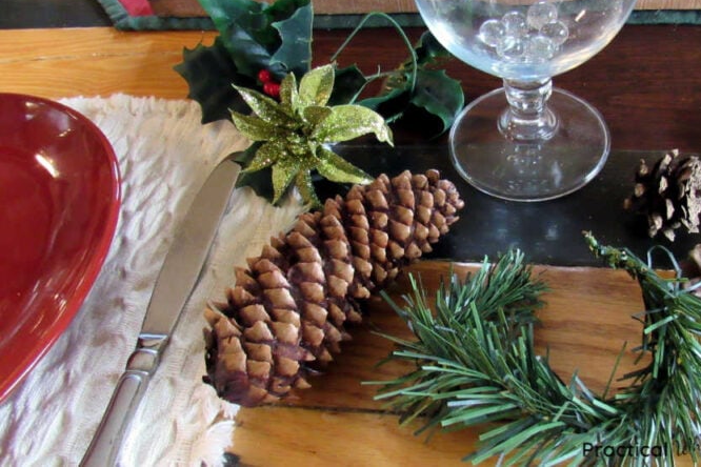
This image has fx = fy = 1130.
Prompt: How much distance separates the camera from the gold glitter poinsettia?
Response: 478 mm

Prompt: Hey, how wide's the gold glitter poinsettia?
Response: 67 mm

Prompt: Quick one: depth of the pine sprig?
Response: 392 mm

